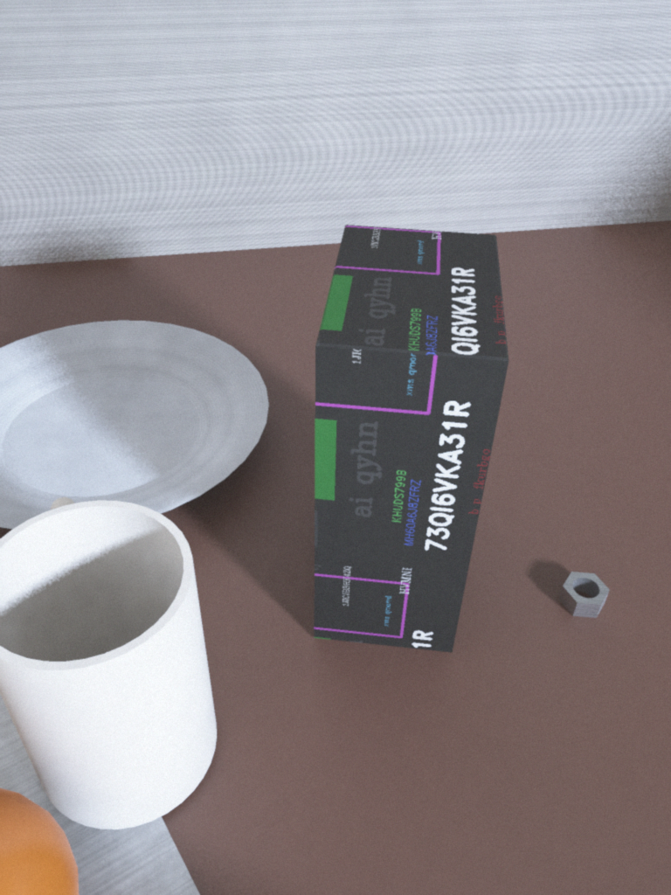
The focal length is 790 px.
The camera's distance to the plate comes out to 48.1 cm.
The actual distance between the box at pixel x=404, y=431 and the mug at pixel x=121, y=702 is close to 13.0 cm.
From the image, the width of the box is estimated at 6.3 cm.
Ranking the mug and the nut by depth, the farther comes out as the nut.
The true length of the box, not its pixel size, is 18.3 cm.
